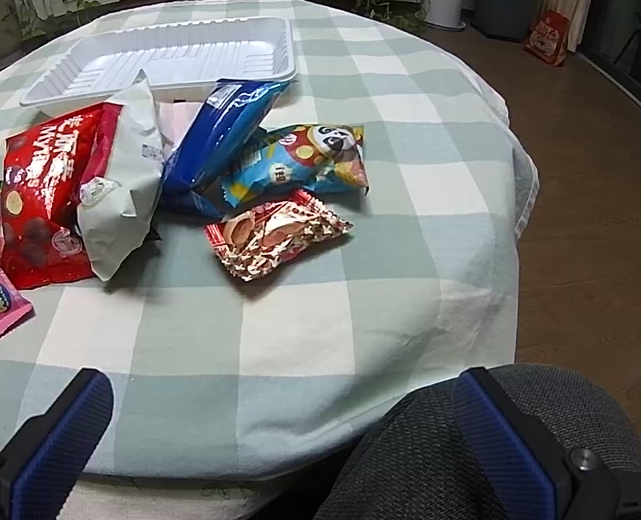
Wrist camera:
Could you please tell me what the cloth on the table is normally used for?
Covering and protecting a table
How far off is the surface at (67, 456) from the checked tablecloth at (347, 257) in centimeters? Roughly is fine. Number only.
18
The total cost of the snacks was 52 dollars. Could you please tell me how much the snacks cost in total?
52 dollars
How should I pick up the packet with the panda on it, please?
Gently, without crushing it
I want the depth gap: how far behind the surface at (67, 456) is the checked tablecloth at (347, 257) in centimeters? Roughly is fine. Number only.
16
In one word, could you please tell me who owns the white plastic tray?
Unknown
